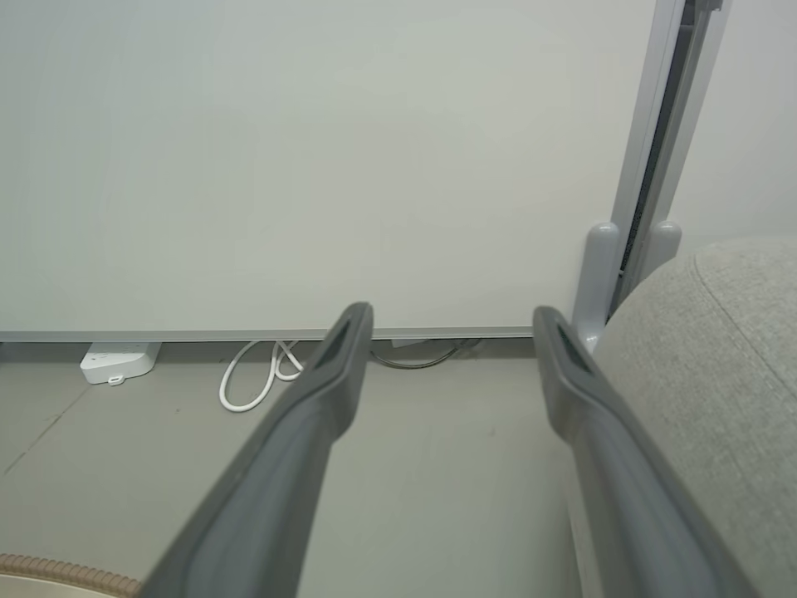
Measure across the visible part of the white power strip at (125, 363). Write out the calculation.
True size ≈ 10.3 cm
Edges: (80, 363), (154, 363)
Size in the image = 154 - 80 = 74 px
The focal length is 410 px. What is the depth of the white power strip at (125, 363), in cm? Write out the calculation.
Depth = focal length · true size / size in the image = 410 · 10.3 / 74 = 57.1 cm
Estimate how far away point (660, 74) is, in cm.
40.8
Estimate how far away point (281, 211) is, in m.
0.479
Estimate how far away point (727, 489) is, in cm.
15.1
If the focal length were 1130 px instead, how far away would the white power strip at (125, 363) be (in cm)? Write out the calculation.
Depth = focal length · true size / size in the image = 1130 · 10.3 / 74 = 157.3 cm
